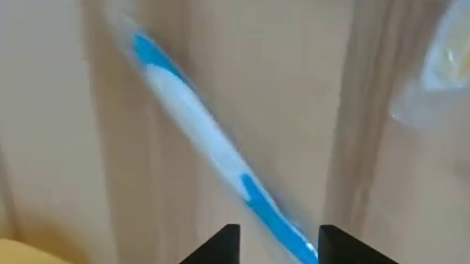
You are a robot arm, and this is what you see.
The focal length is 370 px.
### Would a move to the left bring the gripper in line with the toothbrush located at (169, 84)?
Yes.

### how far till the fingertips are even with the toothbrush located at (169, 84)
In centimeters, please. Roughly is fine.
Approx. 4 centimeters.

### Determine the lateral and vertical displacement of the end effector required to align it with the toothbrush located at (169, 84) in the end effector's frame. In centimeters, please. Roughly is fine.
Left 4 centimeters / up 4 centimeters.

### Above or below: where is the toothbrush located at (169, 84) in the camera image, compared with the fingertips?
Above.

